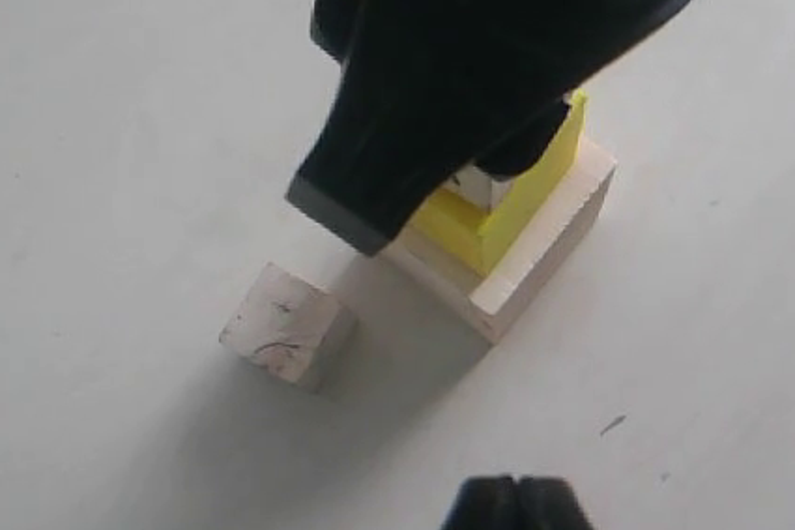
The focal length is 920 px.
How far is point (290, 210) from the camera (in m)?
0.435
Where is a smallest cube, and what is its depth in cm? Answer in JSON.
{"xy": [290, 328], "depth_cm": 38.5}
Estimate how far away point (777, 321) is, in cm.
42.7
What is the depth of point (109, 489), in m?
0.410
